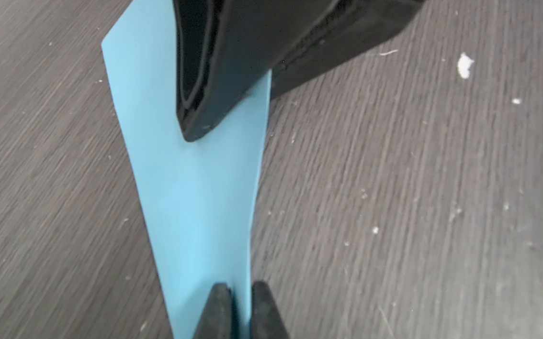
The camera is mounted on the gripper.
sensor-to-surface at (490, 180) distance (cm) = 12
the surface at (525, 256)/the surface at (529, 54) farther from lens = surface at (529, 54)
camera range to the surface at (350, 216) (cm) = 12
the surface at (33, 320) observed depth (cm) = 12
the surface at (116, 323) distance from lens (cm) = 12
the surface at (459, 196) range from camera (cm) = 12
3D distance between the surface at (350, 216) and the surface at (33, 320) (cm) = 12
